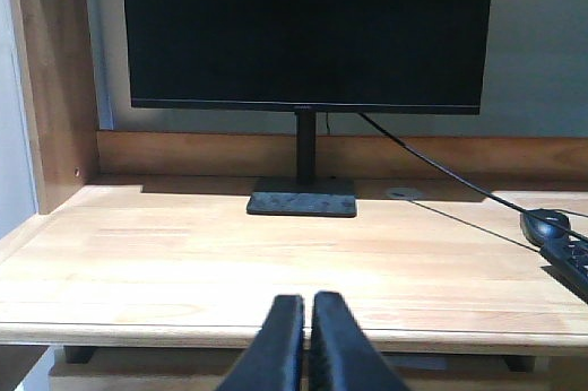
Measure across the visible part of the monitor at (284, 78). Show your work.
Physical size ≈ 53.3 cm
Opposite edges: (129, 78), (482, 78)
Size in the image = 482 − 129 = 353 px
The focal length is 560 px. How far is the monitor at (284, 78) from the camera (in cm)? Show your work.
Distance = focal length × physical size ÷ size in the image = 560 × 53.3 ÷ 353 = 84.6 cm
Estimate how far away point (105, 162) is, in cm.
103.8
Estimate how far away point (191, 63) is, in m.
0.854
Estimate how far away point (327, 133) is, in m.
1.041
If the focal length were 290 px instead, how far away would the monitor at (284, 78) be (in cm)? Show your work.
Distance = focal length × physical size ÷ size in the image = 290 × 53.3 ÷ 353 = 43.8 cm
